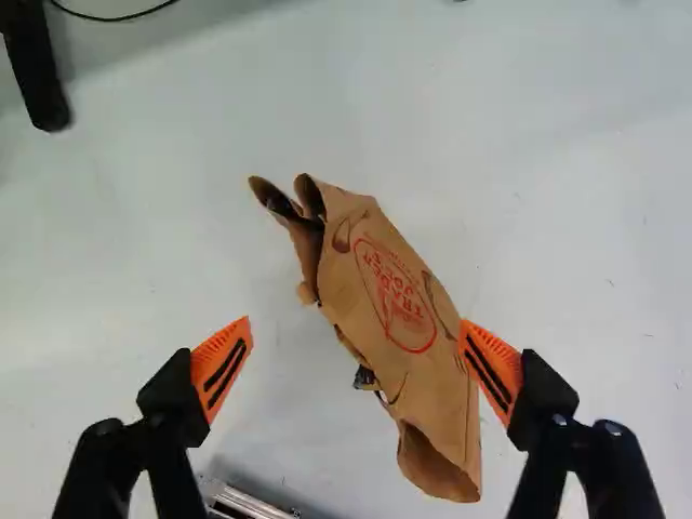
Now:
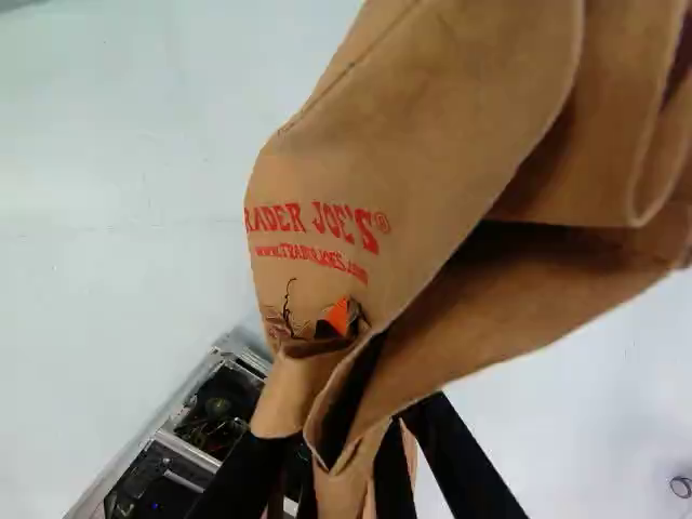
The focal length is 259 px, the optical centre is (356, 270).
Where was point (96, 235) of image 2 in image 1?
[66, 385]
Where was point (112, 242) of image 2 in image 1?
[81, 390]
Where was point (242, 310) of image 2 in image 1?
[218, 435]
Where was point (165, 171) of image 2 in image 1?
[119, 310]
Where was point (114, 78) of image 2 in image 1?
[61, 237]
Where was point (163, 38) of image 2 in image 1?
[98, 191]
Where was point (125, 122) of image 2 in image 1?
[77, 274]
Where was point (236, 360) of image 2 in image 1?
[212, 503]
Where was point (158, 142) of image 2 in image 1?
[108, 284]
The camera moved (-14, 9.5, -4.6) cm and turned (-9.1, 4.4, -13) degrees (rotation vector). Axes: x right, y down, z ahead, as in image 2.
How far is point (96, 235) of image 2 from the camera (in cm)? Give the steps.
In image 1: (66, 385)
Lens distortion: too large to triangulate
Depth by eye ≈ 57.6 cm
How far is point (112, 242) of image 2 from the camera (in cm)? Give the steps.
In image 1: (81, 390)
Lens distortion: too large to triangulate
Depth by eye ≈ 58.2 cm
